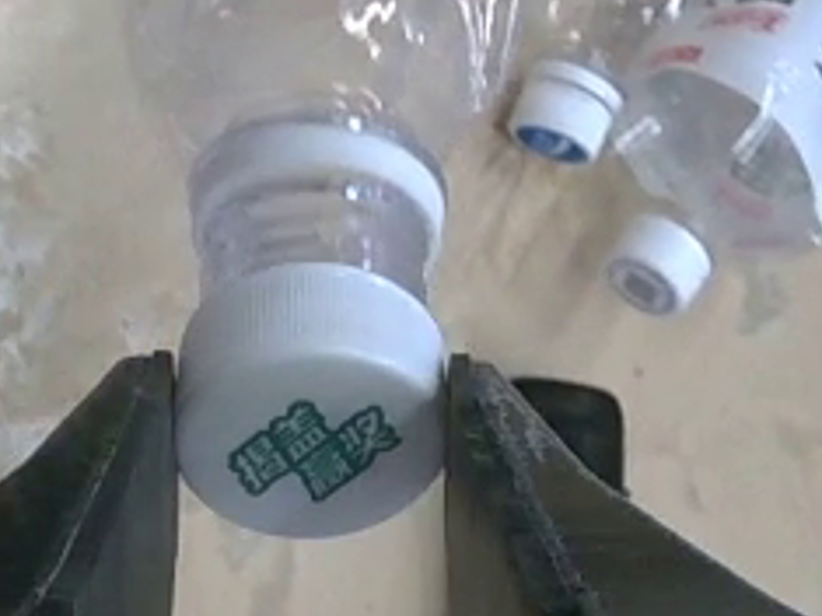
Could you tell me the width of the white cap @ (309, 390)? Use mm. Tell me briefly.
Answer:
The white cap @ (309, 390) measures 26 millimeters across.
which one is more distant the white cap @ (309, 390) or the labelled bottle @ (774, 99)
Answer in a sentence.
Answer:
Of the white cap @ (309, 390) and the labelled bottle @ (774, 99), the one farther from the camera is the labelled bottle.
